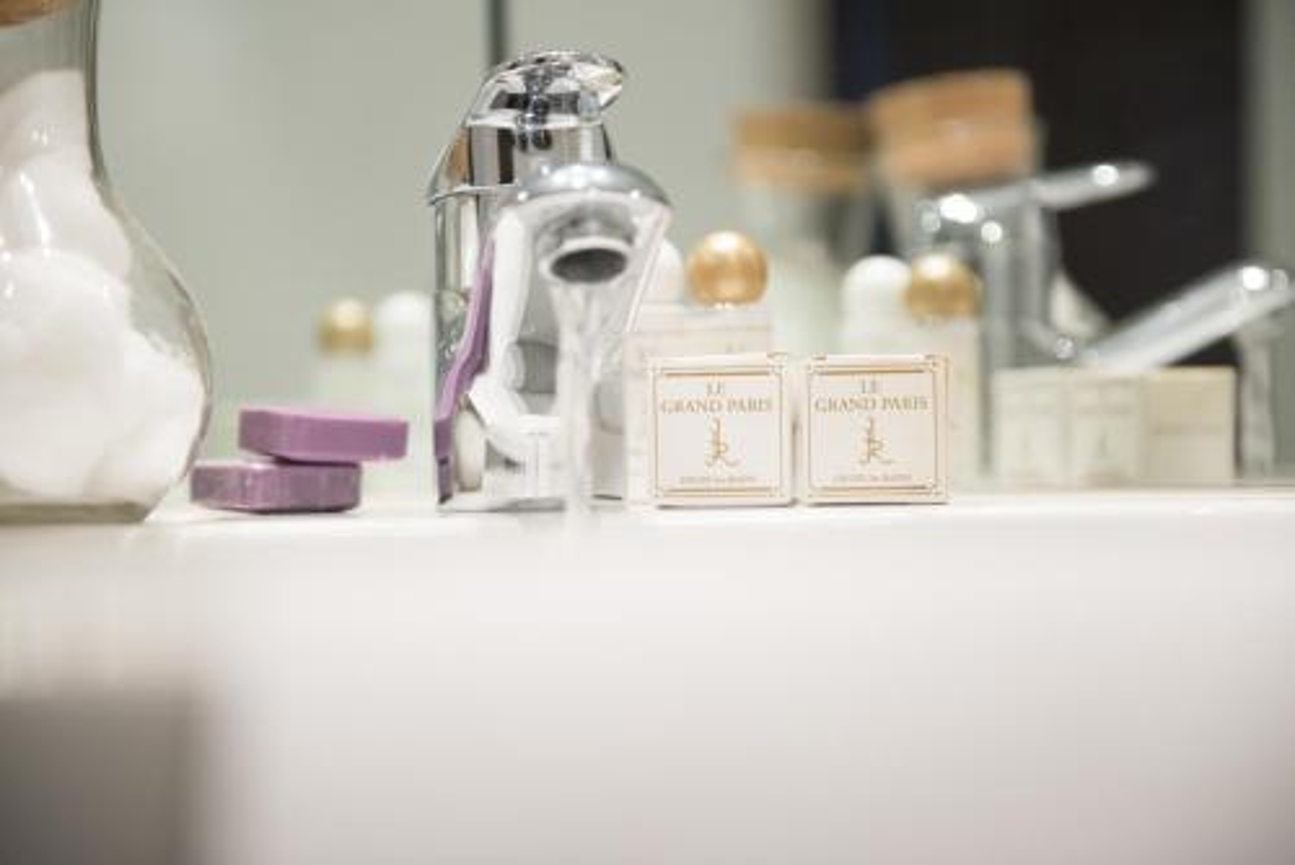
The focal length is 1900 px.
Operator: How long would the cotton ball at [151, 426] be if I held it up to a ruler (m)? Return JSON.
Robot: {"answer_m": 0.041}
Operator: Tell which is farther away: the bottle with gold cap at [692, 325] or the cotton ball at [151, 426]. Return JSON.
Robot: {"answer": "bottle with gold cap"}
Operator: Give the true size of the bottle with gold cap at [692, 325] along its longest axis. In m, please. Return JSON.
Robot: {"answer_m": 0.087}
